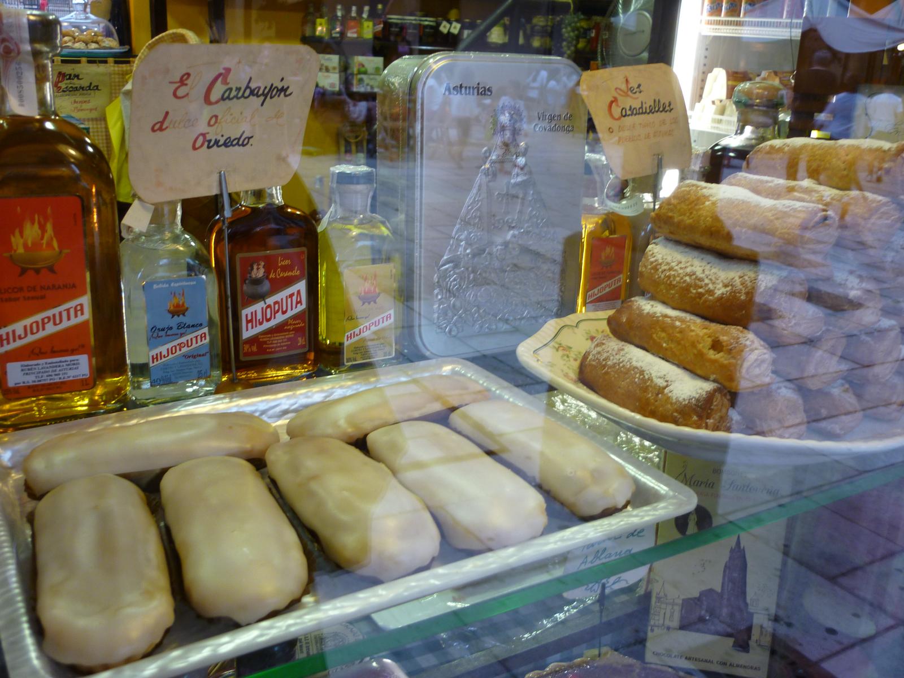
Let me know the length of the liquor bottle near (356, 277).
About 132 mm.
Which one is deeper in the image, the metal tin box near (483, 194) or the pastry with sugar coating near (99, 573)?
The metal tin box.
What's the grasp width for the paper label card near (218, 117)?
About 119 mm.
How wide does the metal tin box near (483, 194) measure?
About 138 mm.
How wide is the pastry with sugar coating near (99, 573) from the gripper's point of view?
About 60 mm.
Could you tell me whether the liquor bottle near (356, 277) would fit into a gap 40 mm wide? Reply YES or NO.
NO.
